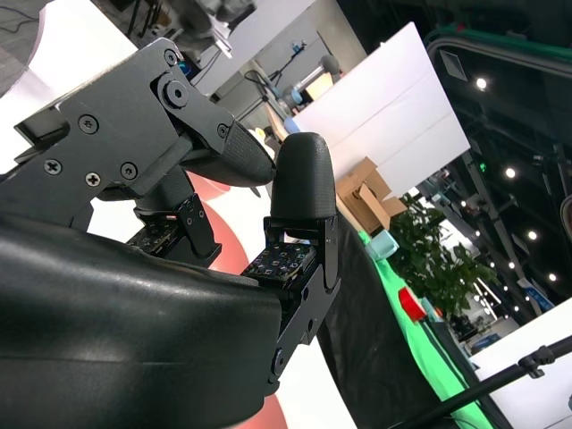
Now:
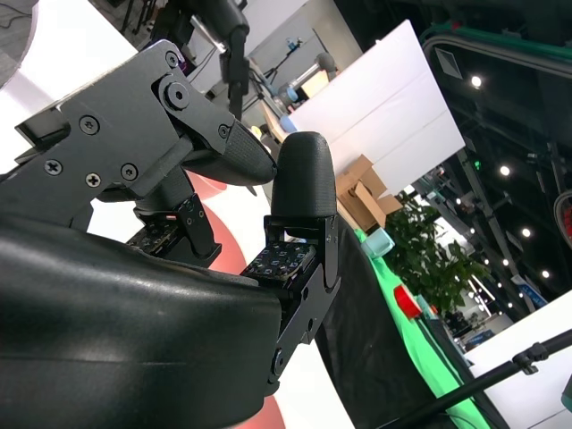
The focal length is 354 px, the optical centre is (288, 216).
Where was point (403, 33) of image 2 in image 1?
[407, 35]
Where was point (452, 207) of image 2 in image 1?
[457, 210]
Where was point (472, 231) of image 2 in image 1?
[477, 233]
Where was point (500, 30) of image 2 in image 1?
[504, 32]
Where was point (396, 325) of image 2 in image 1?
[400, 328]
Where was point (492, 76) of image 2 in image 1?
[497, 78]
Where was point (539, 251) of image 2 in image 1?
[545, 254]
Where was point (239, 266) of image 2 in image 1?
[239, 267]
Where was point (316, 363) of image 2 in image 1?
[320, 365]
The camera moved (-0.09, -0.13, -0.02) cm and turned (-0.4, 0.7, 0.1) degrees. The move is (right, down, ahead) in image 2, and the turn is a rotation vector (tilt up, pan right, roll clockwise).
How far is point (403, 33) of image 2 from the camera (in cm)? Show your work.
Match in image 1: (407, 35)
Lens distortion: small
Without the rotation = (407, 35) rotated by (0.4, -0.7, -0.1) degrees = (402, 32)
Shift in x = 402 - 403 = -1 px, too small to triangulate
Depth ≈ 220.6 cm
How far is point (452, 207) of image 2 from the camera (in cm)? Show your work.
Match in image 1: (457, 210)
Lens distortion: small
Without the rotation = (457, 210) rotated by (0.4, -0.7, -0.1) degrees = (452, 207)
Shift in x = 452 - 452 = 0 px, too small to triangulate
Depth ≈ 477.7 cm
